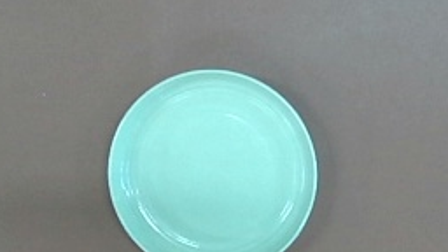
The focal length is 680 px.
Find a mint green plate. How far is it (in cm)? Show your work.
Location: (212, 154)
Opposite edges: (109, 174), (315, 174)
Size in the image = 315 - 109 = 206 px
Real size ≈ 19.7 cm
Distance = focal length × real size / size in the image = 680 × 19.7 / 206 = 65.0 cm
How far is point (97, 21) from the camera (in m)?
0.642
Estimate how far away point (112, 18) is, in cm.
64.1
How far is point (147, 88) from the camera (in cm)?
65.3
